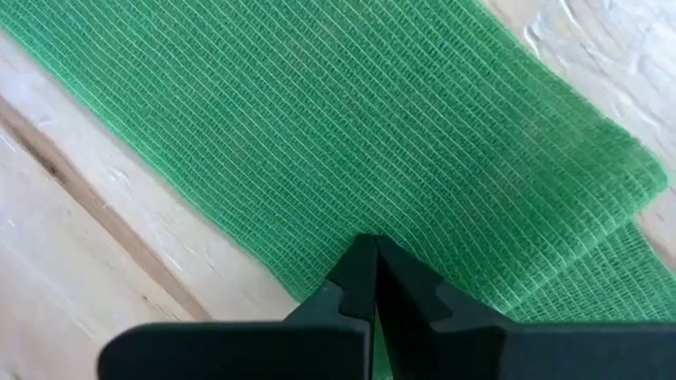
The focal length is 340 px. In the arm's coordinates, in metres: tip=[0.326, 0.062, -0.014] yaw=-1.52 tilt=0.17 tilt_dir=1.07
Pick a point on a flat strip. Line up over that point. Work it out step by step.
Flat strip: at (364, 190)
Where the gripper would land: (377, 250)
Gap right in the picture ≈ -0.004 m
Gap up in the picture ≈ 0.020 m
Picture right, in the arm's axes = (cos(yaw), sin(yaw)) = (cos(-1.52), sin(-1.52)) = (0.051, -0.999)
Picture up, in the arm's axes = (-sin(yaw), cos(yaw)) = (0.999, 0.051)
Move = gap right × picture right + gap up × picture up = -0.004 × (0.051, -0.999) + 0.020 × (0.999, 0.051) = (0.020, 0.005) m
Target = tip + move = (0.326, 0.062) + (0.020, 0.005) = (0.346, 0.067) m
Length of the move = √(0.020² + 0.005²) = 0.021 m
Lined up to begin with (within 0.02 m)? 0.021 ≥ 0.02, so no
